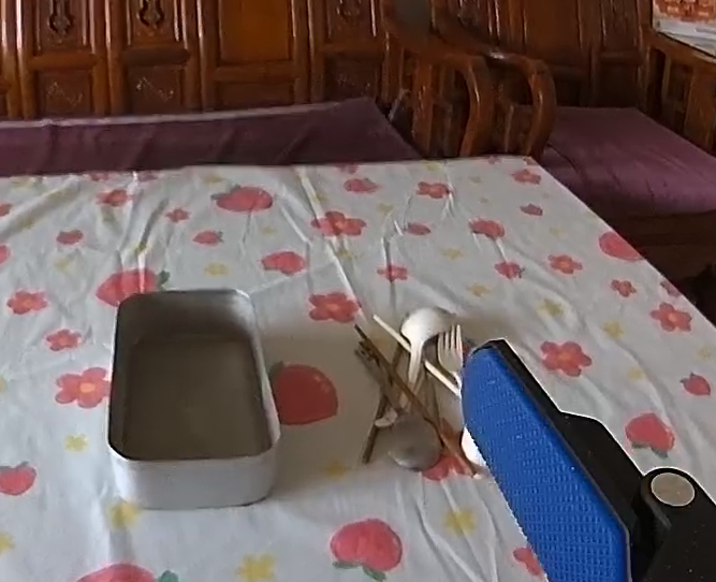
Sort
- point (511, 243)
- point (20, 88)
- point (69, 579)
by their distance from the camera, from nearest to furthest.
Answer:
point (69, 579) < point (511, 243) < point (20, 88)

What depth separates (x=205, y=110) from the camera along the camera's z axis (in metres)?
1.498

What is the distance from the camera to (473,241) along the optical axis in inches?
32.72

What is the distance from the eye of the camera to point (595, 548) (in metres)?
0.081

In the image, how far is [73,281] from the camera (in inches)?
26.42

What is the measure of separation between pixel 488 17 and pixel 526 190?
0.844 metres

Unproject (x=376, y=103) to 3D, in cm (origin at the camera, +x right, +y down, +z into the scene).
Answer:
(5.3, -45.7, 159.2)

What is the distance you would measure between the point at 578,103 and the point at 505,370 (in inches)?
70.75

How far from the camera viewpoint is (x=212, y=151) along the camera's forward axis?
128.8 cm

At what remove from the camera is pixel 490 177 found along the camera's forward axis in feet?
3.284

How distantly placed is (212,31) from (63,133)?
1.422ft

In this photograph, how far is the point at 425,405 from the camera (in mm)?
575

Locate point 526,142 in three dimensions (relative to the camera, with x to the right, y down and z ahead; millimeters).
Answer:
(319, -259, 1177)

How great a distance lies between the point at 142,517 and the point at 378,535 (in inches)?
6.62

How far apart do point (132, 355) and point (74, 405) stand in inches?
3.22

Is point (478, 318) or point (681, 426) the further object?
point (478, 318)

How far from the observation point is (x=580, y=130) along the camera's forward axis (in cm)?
149.3

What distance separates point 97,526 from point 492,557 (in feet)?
0.916

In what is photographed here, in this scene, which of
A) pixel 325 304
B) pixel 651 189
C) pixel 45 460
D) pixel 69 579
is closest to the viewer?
pixel 69 579

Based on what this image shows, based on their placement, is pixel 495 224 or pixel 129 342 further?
pixel 495 224

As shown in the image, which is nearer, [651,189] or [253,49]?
[651,189]

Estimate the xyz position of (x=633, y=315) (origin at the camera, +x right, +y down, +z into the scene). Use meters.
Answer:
(0.318, 0.039, 0.712)

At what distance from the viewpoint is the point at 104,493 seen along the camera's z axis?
45.2 cm
